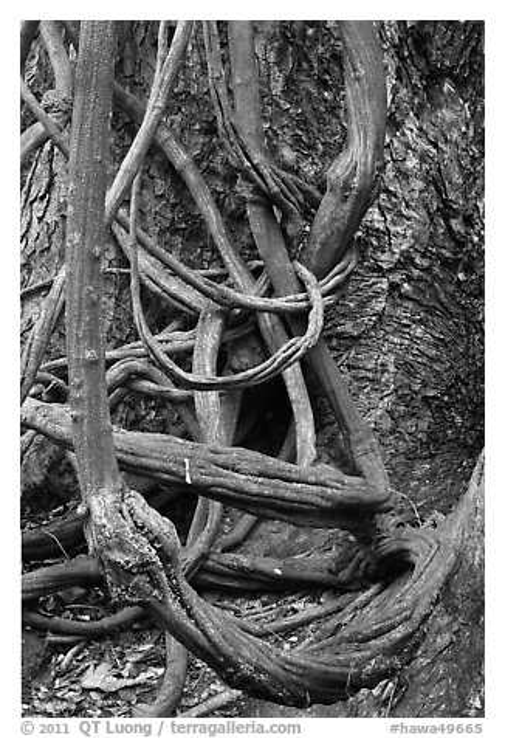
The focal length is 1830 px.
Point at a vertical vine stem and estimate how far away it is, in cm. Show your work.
Pixel: (89, 264)
Endpoints: (89, 22), (89, 501)
Apparent size = 501 − 22 = 479 px
Physical size ≈ 92.0 cm
Distance = focal length × physical size / apparent size = 1830 × 92.0 / 479 = 351.5 cm
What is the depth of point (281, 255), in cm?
429.1
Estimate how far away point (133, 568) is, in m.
3.504
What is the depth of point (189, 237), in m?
4.499
